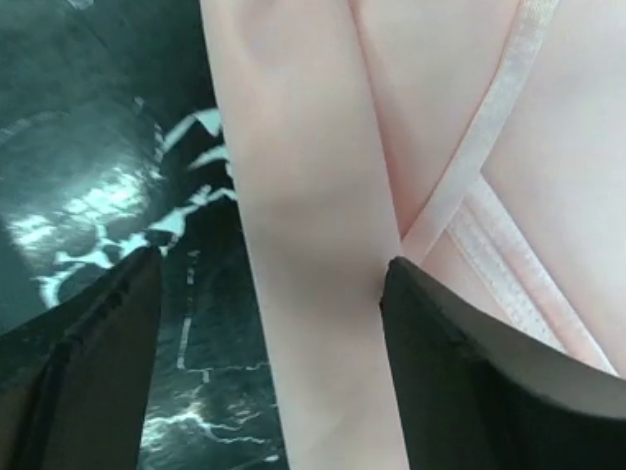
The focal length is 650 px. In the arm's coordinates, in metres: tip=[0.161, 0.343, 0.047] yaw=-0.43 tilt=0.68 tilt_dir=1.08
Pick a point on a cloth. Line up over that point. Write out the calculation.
Cloth: at (501, 69)
Spot straight below the gripper: (262, 249)
Gap right in the picture ~ 0.068 m
Gap up in the picture ~ 0.046 m
Picture right, in the arm's axes = (cos(yaw), sin(yaw)) = (cos(-0.43), sin(-0.43)) = (0.909, -0.417)
Picture up, in the arm's axes = (-sin(yaw), cos(yaw)) = (0.417, 0.909)
Move = gap right * picture right + gap up * picture up = 0.068 * (0.909, -0.417) + 0.046 * (0.417, 0.909) = (0.081, 0.013) m
New position = tip + move = (0.161, 0.343) + (0.081, 0.013) = (0.242, 0.356) m
Distance to move = sqrt(0.081**2 + 0.013**2) = 0.082 m
Already lined up (within 0.02 m)? 0.082 >= 0.02, so no
